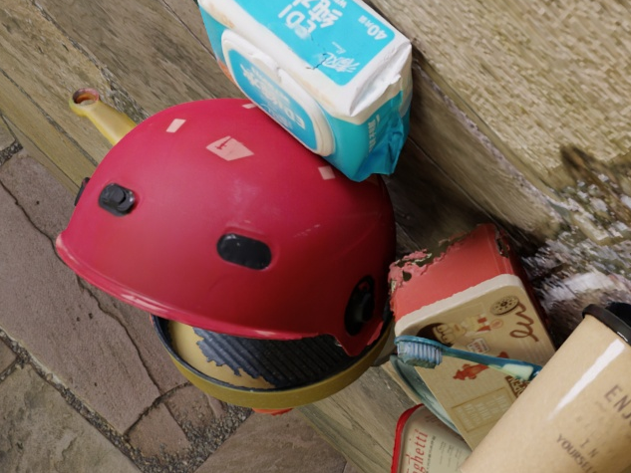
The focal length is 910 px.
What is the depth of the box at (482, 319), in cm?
61.8
